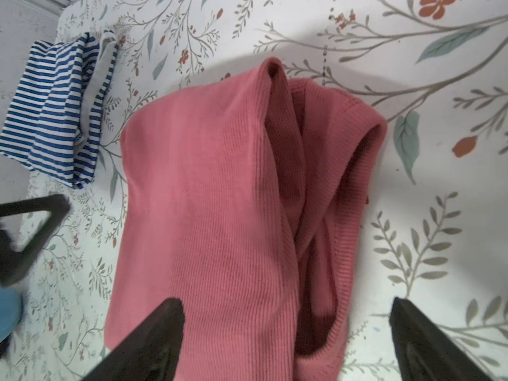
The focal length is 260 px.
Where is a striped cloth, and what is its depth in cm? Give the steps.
Position in the image: (50, 135)
Opposite edges: (42, 172), (70, 42)
Apparent span = √((70 − 42)² + (172 − 42)²) = 133 px
Physical span ≈ 16.4 cm
Depth = focal length × physical span ÷ apparent span = 260 × 16.4 ÷ 133 = 32.1 cm
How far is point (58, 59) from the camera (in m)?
0.357
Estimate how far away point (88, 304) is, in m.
0.302
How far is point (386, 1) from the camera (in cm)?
14.3
